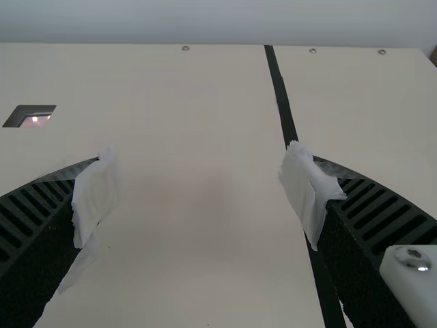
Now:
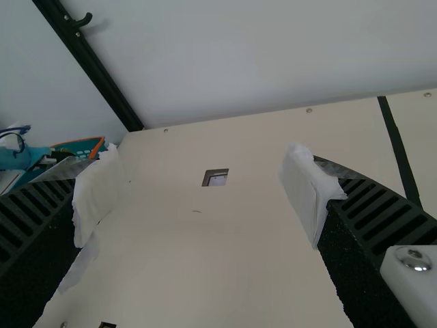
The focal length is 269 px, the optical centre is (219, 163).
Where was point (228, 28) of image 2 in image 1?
out of view
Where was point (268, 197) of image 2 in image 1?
[109, 146]
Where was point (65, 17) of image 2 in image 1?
out of view
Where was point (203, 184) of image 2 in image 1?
[8, 124]
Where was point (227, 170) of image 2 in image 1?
[52, 108]
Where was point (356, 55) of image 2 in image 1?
out of view
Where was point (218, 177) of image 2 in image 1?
[40, 118]
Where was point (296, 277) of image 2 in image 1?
[128, 265]
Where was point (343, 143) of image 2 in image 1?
[221, 88]
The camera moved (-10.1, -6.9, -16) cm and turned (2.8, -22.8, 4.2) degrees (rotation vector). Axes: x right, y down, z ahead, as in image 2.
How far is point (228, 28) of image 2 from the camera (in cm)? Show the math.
In image 1: out of view, so can't triangulate
Estimated depth ≈ 65.1 cm
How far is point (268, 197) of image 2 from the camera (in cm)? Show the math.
In image 1: (109, 146)
Lens distortion: small
Without the rotation = (109, 146) rotated by (-2.8, 22.8, -4.2) degrees = (221, 164)
Parallax in x = 221 − 268 = -47 px
Pixels from centre = 221 − 219 = 2 px
Depth = (focal length × move right − pixels from centre × move ahead) ÷ parallax = (269 × (-10.1) − 2 × (-16)) ÷ (-47) = (-2716.9 − (-32)) ÷ (-47) = -2684.9 ÷ (-47) = 57.1 cm
